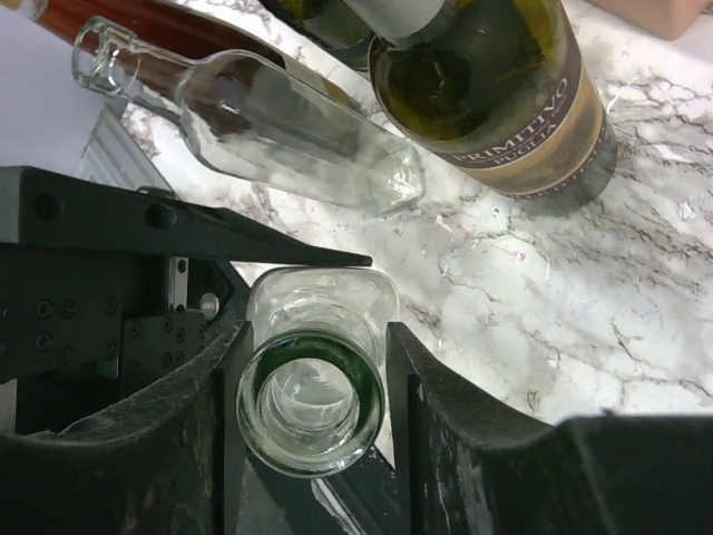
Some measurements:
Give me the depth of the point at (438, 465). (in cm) 7.7 cm
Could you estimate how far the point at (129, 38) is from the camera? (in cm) 19.9 cm
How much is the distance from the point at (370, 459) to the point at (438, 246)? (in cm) 18.5 cm
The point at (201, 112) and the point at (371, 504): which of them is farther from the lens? The point at (371, 504)
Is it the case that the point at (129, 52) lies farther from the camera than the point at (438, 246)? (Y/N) N
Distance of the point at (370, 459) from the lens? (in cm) 40.2 cm
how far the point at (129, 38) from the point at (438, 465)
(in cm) 20.8 cm
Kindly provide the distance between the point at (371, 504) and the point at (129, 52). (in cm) 36.6 cm
